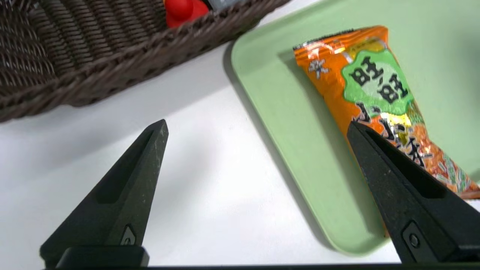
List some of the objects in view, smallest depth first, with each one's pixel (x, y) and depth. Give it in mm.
1. orange snack packet: [356, 73], 240 mm
2. brown wicker basket: [53, 53], 257 mm
3. light green tray: [435, 44], 302 mm

